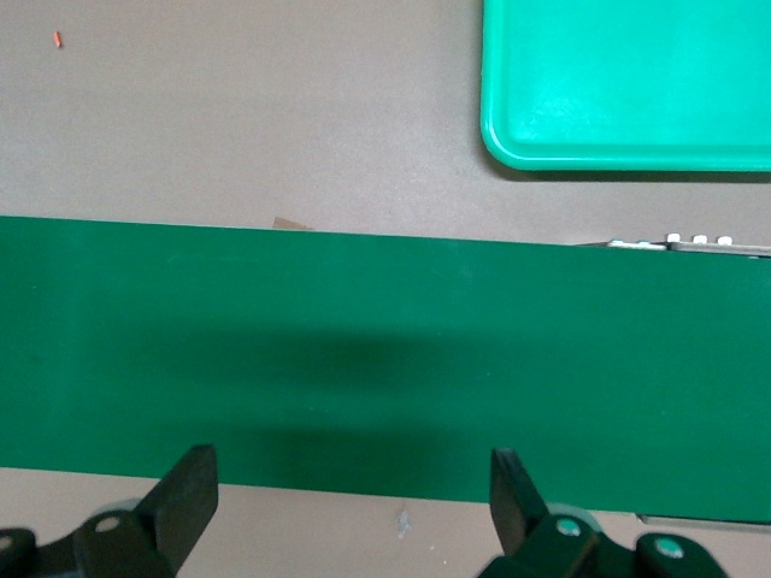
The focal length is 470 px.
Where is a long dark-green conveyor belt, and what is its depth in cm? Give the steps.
Pixel: (363, 364)
Opposite edges: (377, 493), (393, 237)
Apparent span = √((393 - 377)² + (493 - 237)²) = 256 px
Real span ≈ 14.6 cm
Depth = focal length · real span / apparent span = 470 · 14.6 / 256 = 26.8 cm
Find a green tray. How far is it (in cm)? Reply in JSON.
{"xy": [635, 84], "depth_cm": 31.1}
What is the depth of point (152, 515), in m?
0.113
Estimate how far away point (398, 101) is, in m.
0.319
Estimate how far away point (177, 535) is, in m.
0.122
